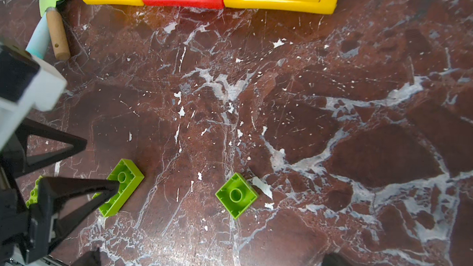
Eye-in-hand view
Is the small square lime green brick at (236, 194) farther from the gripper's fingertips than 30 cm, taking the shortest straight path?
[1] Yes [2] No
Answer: [2]
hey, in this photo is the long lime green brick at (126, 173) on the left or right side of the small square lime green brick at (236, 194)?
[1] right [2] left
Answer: [2]
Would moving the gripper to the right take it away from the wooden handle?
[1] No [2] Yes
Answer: [2]
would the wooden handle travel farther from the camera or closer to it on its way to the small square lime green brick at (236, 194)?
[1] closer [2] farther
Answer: [1]
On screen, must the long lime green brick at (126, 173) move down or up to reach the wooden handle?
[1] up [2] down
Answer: [1]
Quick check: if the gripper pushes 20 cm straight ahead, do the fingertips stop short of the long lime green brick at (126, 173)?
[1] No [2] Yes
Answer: [1]
